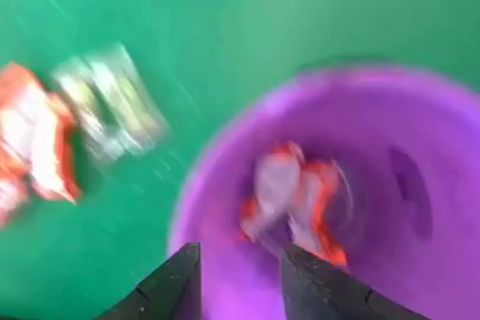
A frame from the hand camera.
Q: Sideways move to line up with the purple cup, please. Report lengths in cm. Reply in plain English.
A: For the purple cup: 12.6 centimeters right.
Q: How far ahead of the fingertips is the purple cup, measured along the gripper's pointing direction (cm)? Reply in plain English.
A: It's 8.8 centimeters.
